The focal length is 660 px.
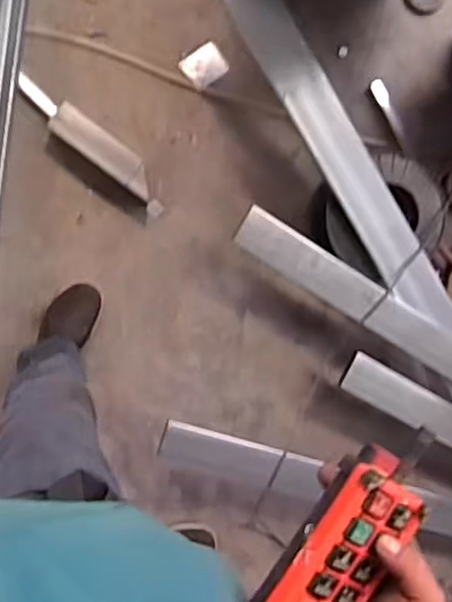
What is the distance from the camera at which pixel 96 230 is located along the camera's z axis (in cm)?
141.2

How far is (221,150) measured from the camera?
56.84 inches

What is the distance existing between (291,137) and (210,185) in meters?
0.20

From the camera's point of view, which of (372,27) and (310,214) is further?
(372,27)

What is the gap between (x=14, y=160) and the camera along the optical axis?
134.8 cm

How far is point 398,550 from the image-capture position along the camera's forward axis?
19.40 inches

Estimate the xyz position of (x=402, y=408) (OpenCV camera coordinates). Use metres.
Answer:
(0.386, 0.237, 1.448)

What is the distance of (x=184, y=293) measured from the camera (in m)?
1.45

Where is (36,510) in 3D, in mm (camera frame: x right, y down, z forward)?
(-139, 153, 472)

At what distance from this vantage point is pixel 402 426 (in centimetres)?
145.7

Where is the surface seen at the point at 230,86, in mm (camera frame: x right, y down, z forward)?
(8, -460, 1434)

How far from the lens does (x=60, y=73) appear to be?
136.3 centimetres

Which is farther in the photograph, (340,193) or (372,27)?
(372,27)

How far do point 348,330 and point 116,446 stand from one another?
1.814 feet

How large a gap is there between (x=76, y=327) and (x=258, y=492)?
1.717 ft

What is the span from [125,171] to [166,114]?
0.17 meters

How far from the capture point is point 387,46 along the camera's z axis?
58.97 inches

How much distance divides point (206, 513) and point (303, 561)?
39.96 inches

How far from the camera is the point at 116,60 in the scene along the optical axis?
138.2 centimetres

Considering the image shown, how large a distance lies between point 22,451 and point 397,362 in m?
0.92
